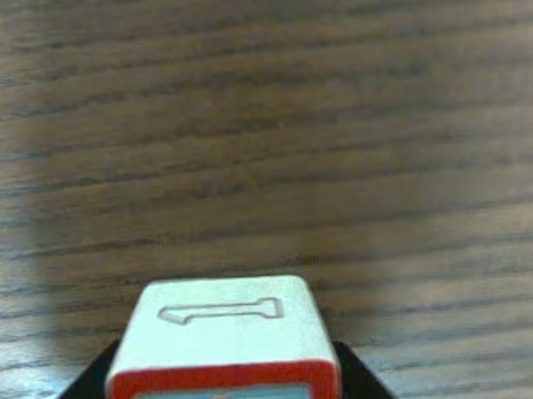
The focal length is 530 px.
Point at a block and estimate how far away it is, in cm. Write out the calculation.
Location: (223, 377)
Endpoints: (109, 373), (338, 373)
Span in pixels = 338 - 109 = 229 px
Real span: about 3.1 cm
Depth = focal length * real span / span in pixels = 530 * 3.1 / 229 = 7.2 cm
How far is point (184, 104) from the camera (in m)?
0.09
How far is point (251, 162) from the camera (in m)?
0.09
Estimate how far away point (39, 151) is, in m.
0.09
